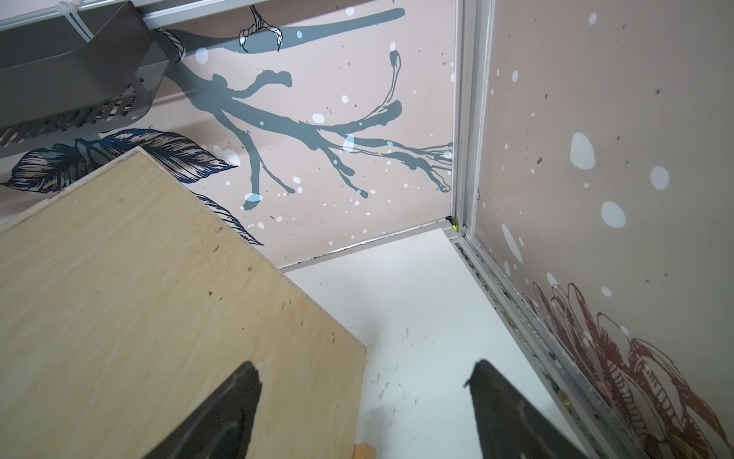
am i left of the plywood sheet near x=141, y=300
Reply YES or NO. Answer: NO
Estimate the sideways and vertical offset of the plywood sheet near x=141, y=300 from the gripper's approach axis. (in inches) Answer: Move 5.5 in to the left and 0.8 in down.
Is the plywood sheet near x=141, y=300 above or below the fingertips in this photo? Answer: In the photo, the plywood sheet near x=141, y=300 is above the fingertips.
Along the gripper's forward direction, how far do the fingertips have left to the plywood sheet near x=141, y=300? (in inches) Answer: 2.3 in more.
